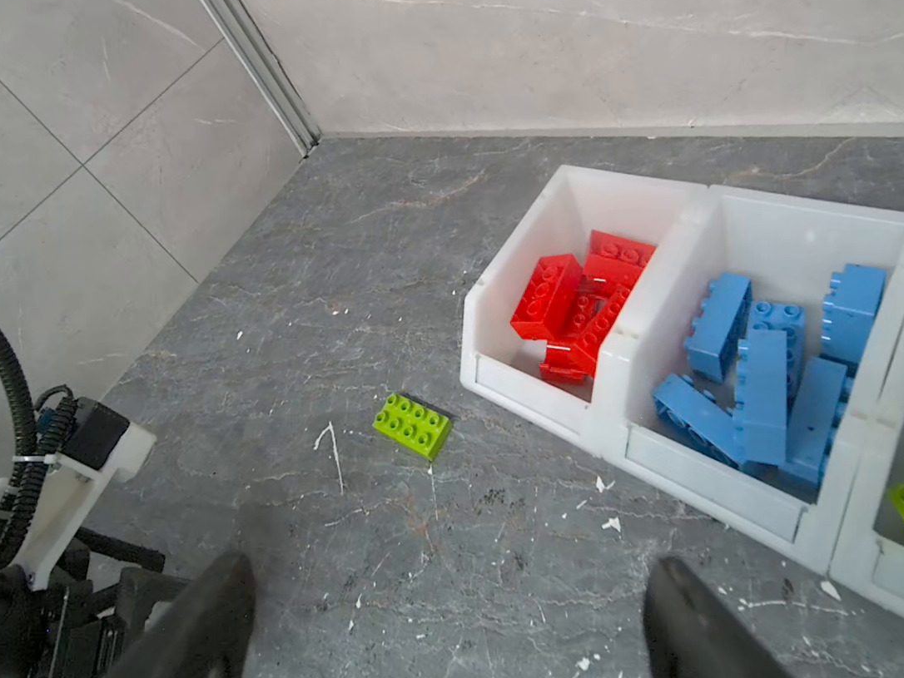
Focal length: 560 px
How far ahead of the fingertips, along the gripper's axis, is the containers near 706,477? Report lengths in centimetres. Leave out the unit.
15.7
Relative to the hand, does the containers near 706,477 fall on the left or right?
right
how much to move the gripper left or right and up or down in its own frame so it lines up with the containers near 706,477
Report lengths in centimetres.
right: 14.1, down: 14.7
